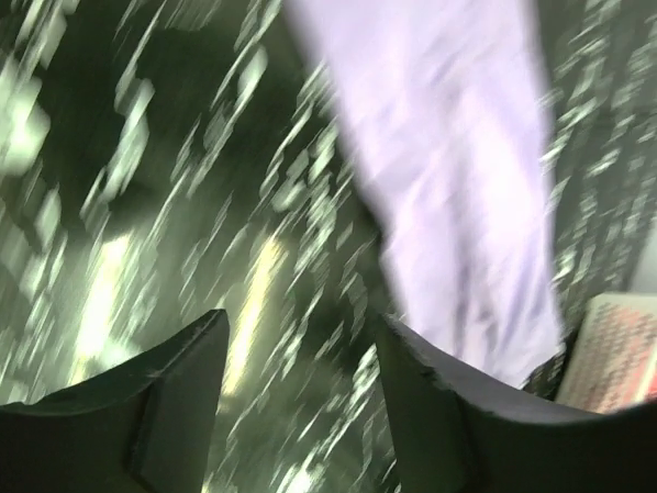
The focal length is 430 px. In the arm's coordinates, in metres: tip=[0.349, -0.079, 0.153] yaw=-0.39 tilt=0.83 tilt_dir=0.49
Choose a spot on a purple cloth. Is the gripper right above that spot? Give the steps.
Purple cloth: at (438, 82)
Where the gripper would land: (170, 247)
Offset right in the image ≈ 0.220 m
Offset up in the image ≈ 0.113 m
Image right, in the arm's axes = (cos(yaw), sin(yaw)) = (cos(-0.39), sin(-0.39)) = (0.925, -0.380)
Image up, in the arm's axes = (-sin(yaw), cos(yaw)) = (0.380, 0.925)
Move = offset right · image right + offset up · image up = 0.220 · (0.925, -0.380) + 0.113 · (0.380, 0.925) = (0.246, 0.021) m
Target = tip + move = (0.349, -0.079) + (0.246, 0.021) = (0.595, -0.058) m
Length of the move = √(0.246² + 0.021²) = 0.247 m
Lined up (within 0.02 m)? 0.247 ≥ 0.02, so no
